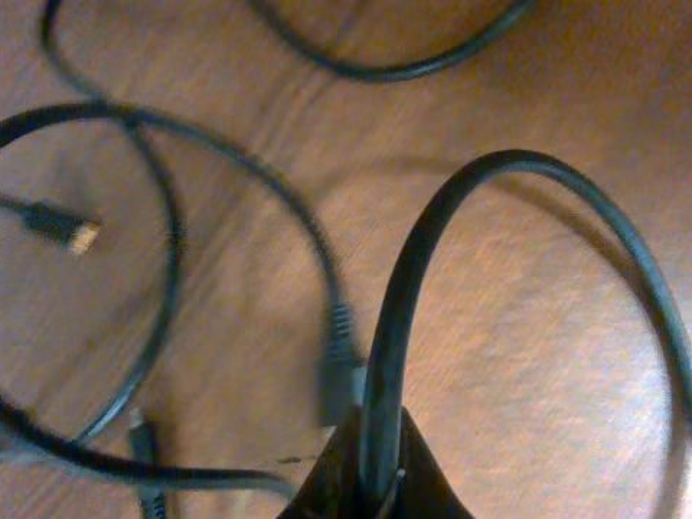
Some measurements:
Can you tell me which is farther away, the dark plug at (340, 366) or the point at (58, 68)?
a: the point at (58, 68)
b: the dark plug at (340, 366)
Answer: a
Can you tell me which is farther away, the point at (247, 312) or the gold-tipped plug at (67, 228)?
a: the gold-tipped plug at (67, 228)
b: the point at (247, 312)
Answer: a
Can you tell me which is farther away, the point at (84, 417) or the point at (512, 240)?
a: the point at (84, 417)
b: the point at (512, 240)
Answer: a
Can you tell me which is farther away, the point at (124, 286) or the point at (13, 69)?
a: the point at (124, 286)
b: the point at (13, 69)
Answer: b
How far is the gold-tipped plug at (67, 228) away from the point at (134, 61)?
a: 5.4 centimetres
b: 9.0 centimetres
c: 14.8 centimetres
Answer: b
